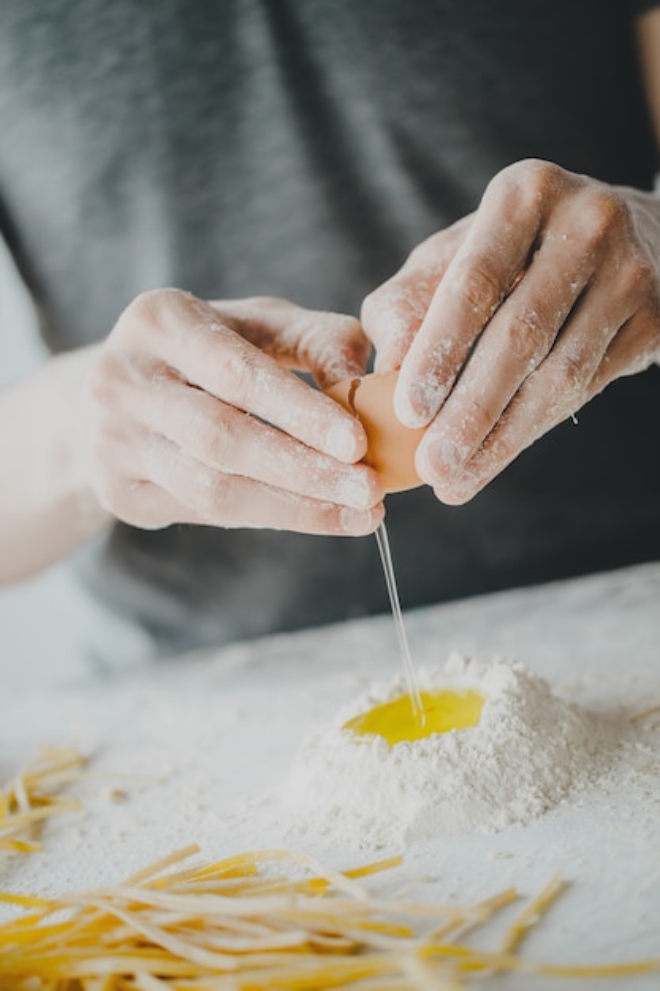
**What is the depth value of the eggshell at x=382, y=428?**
I'd estimate 56.9 cm.

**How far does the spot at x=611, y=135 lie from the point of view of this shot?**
That's 76.4 cm.

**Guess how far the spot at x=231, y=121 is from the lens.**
The depth is 77.8 cm.

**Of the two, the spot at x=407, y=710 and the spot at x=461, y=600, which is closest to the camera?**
The spot at x=407, y=710 sits closer.

